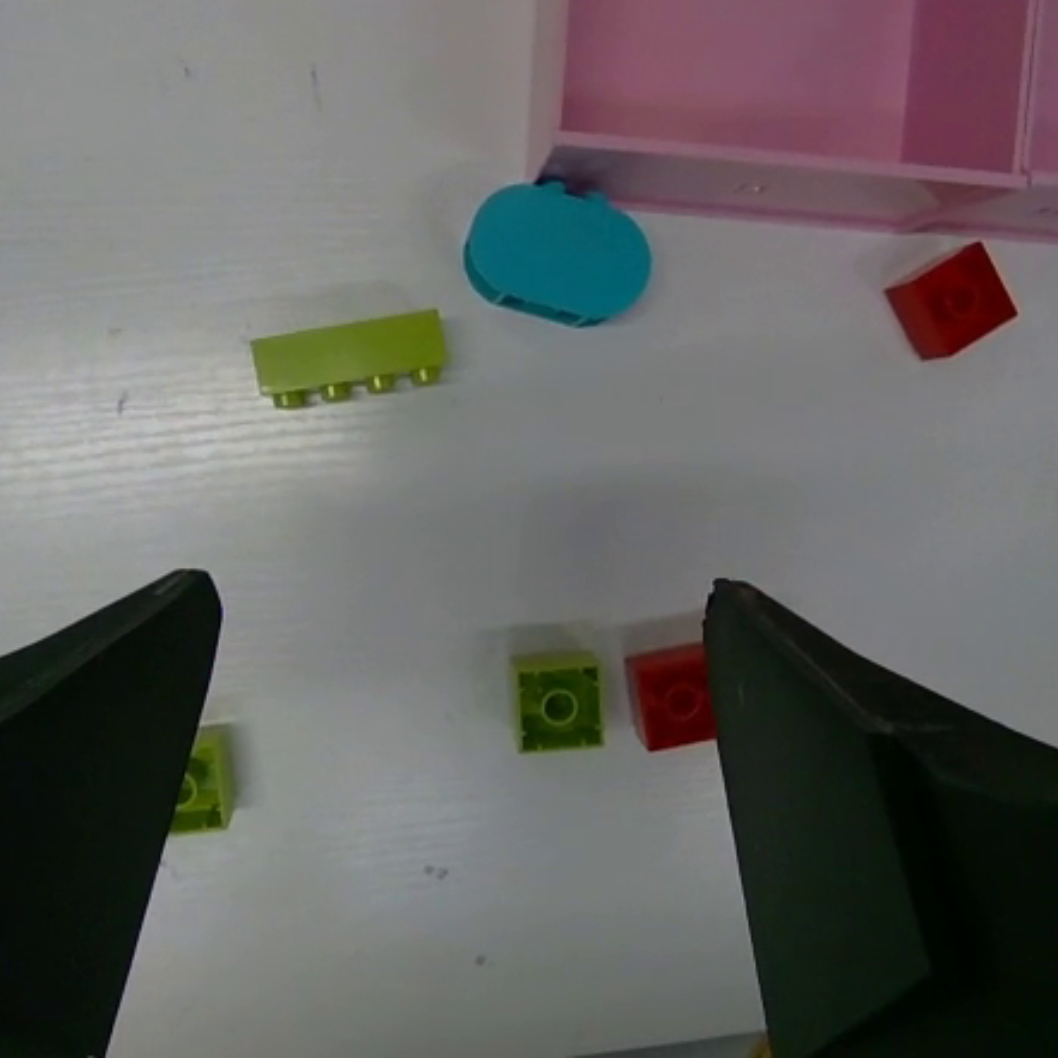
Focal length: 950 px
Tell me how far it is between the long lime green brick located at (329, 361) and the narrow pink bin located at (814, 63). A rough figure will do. ~22 centimeters
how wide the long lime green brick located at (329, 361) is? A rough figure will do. About 2 centimeters.
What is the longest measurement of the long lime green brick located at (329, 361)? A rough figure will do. Maybe 6 centimeters.
